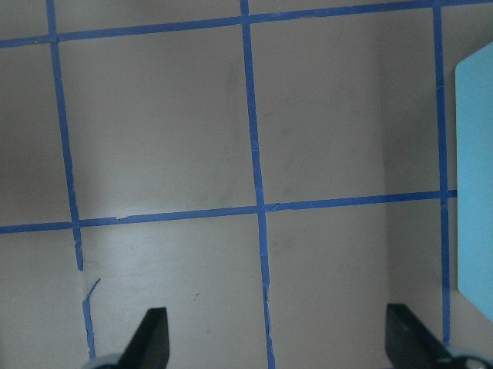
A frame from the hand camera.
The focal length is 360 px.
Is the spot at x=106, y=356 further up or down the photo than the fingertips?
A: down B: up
A: down
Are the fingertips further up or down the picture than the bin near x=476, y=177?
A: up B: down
B: down
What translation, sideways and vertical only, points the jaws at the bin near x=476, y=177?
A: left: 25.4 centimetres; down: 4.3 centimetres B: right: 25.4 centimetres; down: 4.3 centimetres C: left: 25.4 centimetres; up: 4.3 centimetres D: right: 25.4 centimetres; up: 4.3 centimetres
D: right: 25.4 centimetres; up: 4.3 centimetres
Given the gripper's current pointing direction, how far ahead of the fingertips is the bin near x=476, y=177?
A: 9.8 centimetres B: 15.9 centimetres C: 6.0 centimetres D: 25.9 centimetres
D: 25.9 centimetres
